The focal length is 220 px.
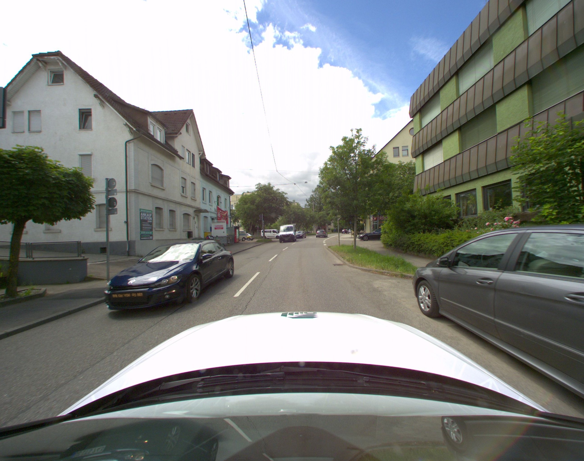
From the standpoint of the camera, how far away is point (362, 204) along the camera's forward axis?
13.3 metres

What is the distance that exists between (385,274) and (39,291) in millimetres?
10058

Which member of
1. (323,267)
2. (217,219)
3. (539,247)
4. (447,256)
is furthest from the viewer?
(217,219)

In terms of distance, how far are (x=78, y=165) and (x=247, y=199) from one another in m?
27.9

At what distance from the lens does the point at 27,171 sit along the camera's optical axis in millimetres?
5316

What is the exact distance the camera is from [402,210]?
38.7ft

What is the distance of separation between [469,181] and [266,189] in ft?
90.6

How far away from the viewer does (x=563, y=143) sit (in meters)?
4.75

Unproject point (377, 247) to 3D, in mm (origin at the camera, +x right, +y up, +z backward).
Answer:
(5827, -1316, -15695)

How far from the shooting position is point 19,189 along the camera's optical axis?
5194mm

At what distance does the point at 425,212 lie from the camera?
35.6 feet

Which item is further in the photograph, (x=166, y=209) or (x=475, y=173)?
(x=166, y=209)

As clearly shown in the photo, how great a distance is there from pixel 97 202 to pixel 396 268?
33.6 ft

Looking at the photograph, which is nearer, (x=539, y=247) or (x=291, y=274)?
(x=539, y=247)

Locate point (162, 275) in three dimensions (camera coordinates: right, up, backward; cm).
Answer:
(-293, -100, -480)

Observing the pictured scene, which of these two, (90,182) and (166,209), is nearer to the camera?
(90,182)

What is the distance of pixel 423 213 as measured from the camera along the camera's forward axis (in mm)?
10904

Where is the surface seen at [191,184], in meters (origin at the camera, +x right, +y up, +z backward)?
(-9.96, 4.15, -20.73)

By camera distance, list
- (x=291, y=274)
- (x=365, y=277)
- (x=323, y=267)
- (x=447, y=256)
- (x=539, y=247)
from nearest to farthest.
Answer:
(x=539, y=247) → (x=447, y=256) → (x=365, y=277) → (x=291, y=274) → (x=323, y=267)

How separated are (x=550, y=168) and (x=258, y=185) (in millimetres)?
33114

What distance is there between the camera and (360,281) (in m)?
6.24

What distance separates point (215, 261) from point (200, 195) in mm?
18419

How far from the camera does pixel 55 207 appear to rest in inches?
234
